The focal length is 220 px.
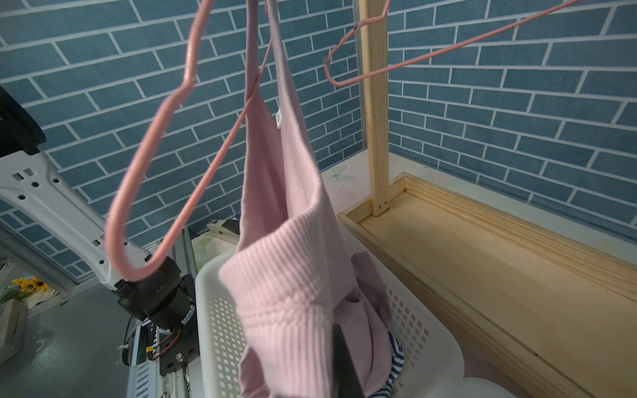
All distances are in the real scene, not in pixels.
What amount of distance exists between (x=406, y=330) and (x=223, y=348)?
0.845 ft

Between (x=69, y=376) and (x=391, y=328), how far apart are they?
574mm

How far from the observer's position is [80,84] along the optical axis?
459 millimetres

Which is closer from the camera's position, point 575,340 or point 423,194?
point 575,340

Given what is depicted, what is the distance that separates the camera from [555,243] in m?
0.396

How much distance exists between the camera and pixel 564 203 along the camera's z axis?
1.636ft

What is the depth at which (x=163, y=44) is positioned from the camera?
0.500 meters

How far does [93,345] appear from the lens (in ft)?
1.450

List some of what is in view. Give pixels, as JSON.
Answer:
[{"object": "pink wire hanger", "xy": [137, 167]}]

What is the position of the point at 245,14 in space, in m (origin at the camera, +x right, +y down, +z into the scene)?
(-0.190, -0.447, 0.558)

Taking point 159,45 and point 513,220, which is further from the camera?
point 159,45

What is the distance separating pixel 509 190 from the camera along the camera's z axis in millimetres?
587

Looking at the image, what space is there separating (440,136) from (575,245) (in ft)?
1.333

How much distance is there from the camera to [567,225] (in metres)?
0.473

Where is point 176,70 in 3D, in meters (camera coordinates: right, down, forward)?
(-0.344, -0.301, 0.531)

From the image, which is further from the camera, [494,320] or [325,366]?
[494,320]

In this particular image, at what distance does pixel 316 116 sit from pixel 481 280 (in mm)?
640

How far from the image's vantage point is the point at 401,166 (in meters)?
0.739
